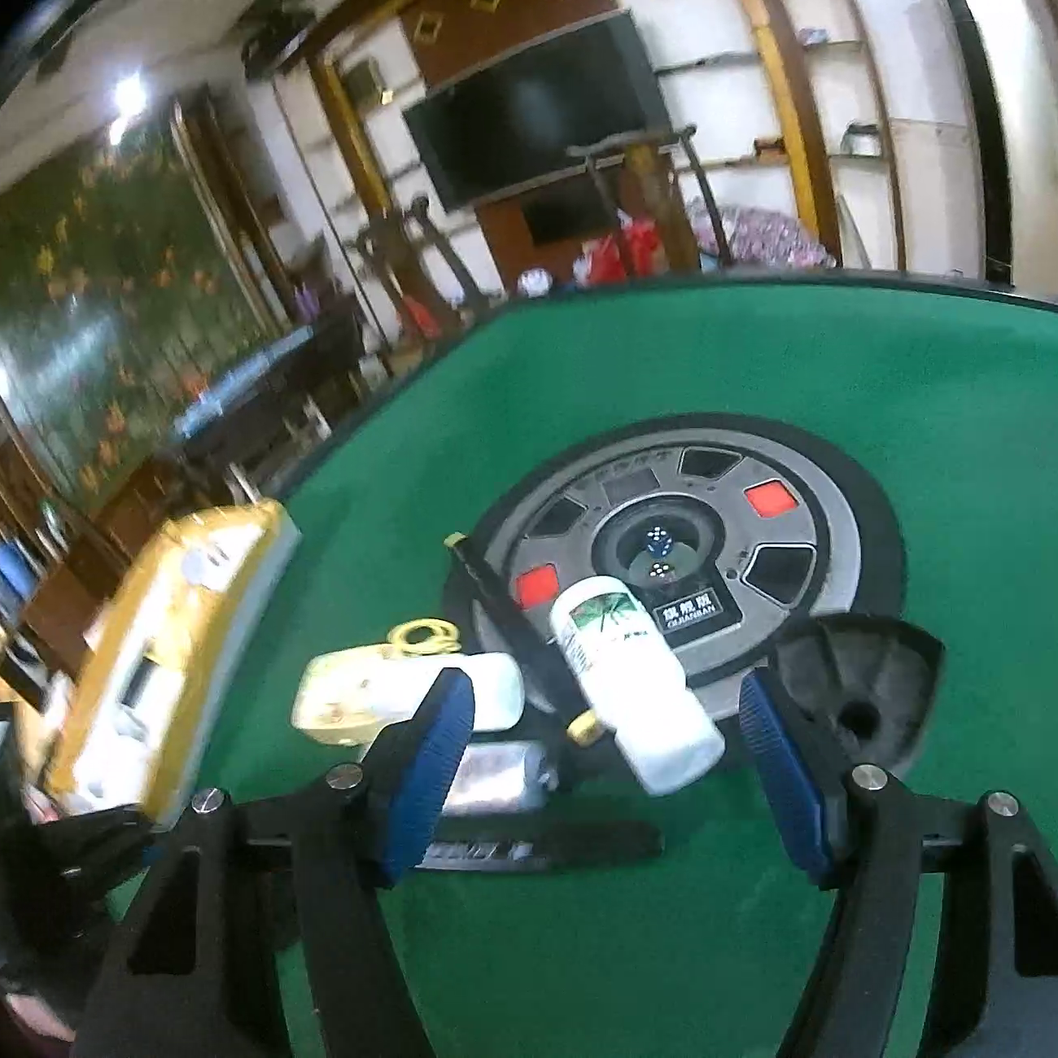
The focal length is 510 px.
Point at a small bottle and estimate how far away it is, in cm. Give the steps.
Position in the image: (627, 670)
Endpoints: (591, 707), (677, 658)
Size in pixels = √((677 − 591)² + (707 − 658)²) = 99 px
Actual size ≈ 3.0 cm
Depth = focal length × actual size ÷ size in pixels = 510 × 3.0 ÷ 99 = 15.5 cm
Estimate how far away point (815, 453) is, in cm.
23.1
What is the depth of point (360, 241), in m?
0.868
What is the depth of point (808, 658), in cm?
14.1
